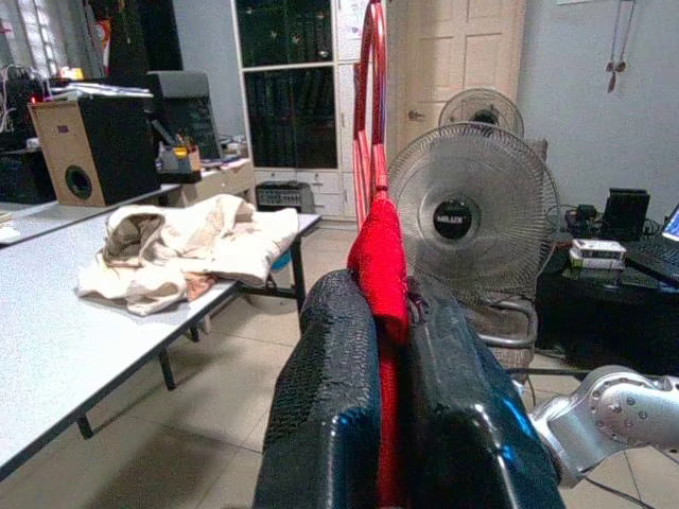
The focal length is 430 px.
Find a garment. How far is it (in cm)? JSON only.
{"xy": [156, 248], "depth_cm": 90.9}
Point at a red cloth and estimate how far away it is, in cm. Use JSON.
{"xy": [376, 257], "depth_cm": 8.7}
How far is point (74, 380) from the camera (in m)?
0.576
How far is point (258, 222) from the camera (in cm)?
110.3
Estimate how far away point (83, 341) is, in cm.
66.1
